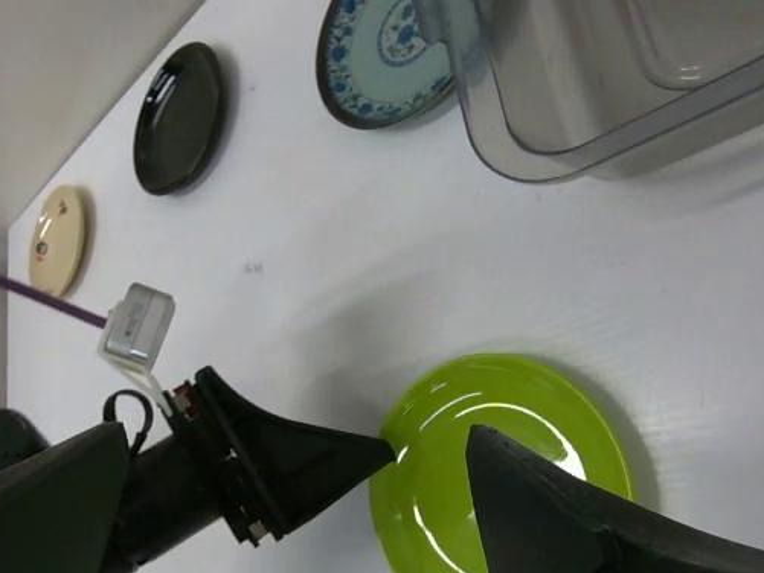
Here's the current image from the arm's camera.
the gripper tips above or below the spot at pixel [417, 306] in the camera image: below
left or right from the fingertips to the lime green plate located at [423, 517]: right
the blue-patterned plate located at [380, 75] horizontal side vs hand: right
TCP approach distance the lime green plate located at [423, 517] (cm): 7.6
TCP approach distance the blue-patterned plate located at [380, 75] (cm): 33.9
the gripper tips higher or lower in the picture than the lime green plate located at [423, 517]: higher
